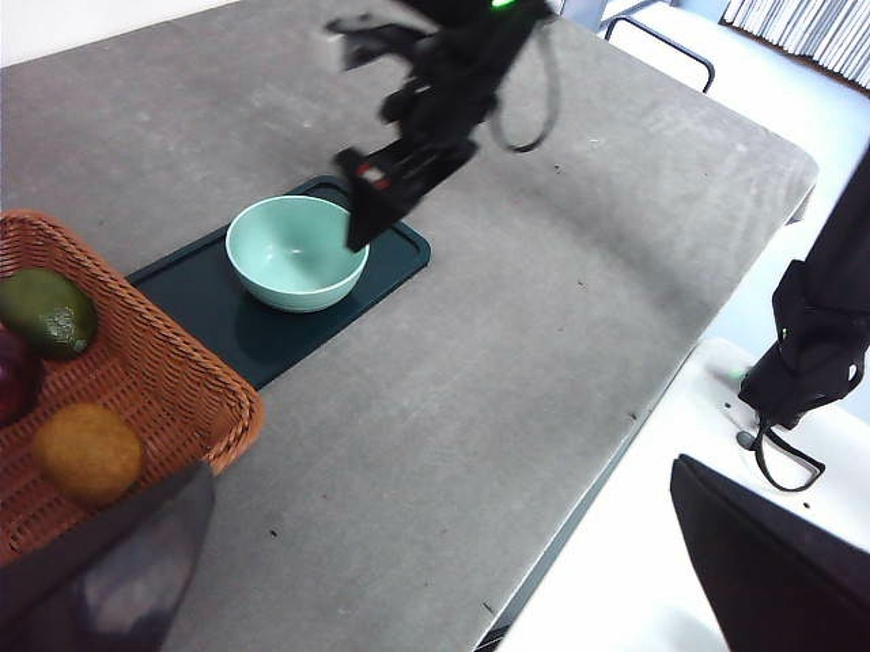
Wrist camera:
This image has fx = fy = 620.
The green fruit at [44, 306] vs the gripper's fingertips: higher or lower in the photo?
Higher.
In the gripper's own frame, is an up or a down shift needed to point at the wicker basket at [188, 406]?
Down.
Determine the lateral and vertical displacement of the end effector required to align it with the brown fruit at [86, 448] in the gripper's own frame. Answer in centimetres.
Left by 22.9 centimetres, down by 14.0 centimetres.
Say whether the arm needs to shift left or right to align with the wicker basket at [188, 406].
Left.
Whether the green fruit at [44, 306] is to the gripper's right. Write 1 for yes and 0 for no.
0
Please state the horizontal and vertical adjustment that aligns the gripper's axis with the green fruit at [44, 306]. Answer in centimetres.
Left by 29.0 centimetres, down by 7.2 centimetres.
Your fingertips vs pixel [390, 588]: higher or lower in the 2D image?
Higher.
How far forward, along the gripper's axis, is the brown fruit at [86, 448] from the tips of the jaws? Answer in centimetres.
23.7 centimetres.
